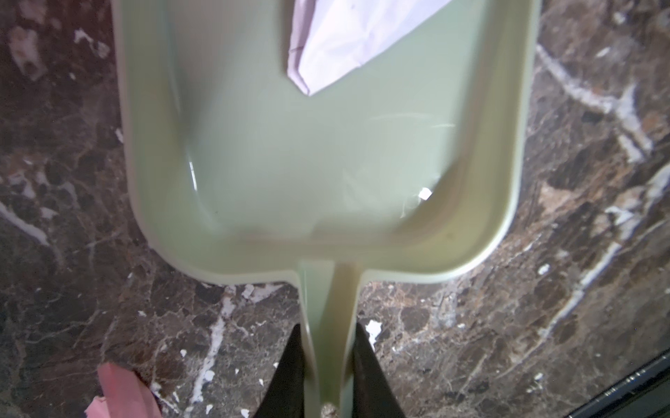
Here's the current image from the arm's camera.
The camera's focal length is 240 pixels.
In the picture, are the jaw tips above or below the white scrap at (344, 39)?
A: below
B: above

A

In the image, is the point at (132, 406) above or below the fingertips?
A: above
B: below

B

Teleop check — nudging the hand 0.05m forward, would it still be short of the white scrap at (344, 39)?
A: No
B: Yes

A

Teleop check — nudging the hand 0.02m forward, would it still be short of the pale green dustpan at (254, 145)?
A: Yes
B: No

A

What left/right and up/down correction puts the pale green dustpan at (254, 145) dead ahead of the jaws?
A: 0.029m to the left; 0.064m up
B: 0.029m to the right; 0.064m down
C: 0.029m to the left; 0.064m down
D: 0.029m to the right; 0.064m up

A

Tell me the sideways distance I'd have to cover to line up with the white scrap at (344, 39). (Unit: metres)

0.007m to the right.

